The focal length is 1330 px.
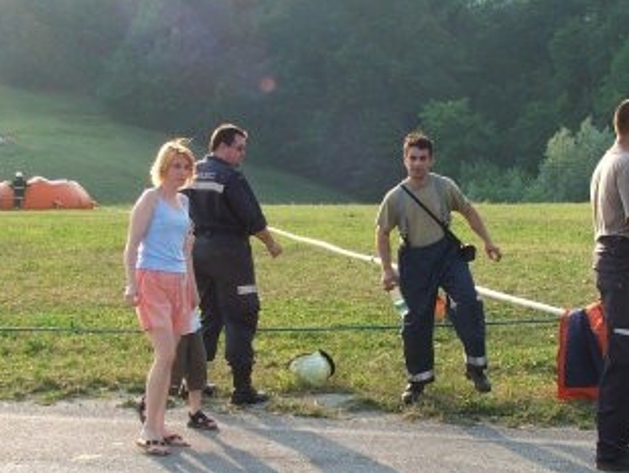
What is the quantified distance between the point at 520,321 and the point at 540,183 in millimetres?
59626

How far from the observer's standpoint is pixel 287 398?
941 cm

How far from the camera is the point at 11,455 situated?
7.84 m

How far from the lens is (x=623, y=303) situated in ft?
23.7

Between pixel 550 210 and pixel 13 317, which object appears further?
pixel 550 210

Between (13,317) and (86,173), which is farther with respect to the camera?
(86,173)

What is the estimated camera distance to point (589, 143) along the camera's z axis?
73474 millimetres

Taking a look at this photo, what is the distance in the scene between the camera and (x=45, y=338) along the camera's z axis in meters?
12.5

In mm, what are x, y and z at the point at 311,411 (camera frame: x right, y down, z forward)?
(-19, 1171, 8956)

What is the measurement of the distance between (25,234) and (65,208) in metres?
18.2

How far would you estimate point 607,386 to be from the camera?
721cm

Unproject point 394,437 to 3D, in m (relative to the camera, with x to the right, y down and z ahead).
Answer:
(0.49, 1.24, 8.17)

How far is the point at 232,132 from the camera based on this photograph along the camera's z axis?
31.4 ft

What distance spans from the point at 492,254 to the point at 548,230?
55.6 ft

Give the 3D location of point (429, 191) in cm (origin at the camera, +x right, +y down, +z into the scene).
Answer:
(82, -32, 955)

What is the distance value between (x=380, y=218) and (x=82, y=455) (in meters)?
2.99

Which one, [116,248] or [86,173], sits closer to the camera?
[116,248]

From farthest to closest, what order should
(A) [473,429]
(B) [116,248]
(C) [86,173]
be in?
1. (C) [86,173]
2. (B) [116,248]
3. (A) [473,429]

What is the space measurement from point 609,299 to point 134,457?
9.40 ft

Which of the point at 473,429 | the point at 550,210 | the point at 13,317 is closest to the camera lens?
the point at 473,429

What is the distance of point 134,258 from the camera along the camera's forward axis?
821cm

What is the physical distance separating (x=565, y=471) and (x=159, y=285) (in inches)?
107

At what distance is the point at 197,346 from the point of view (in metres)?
8.60
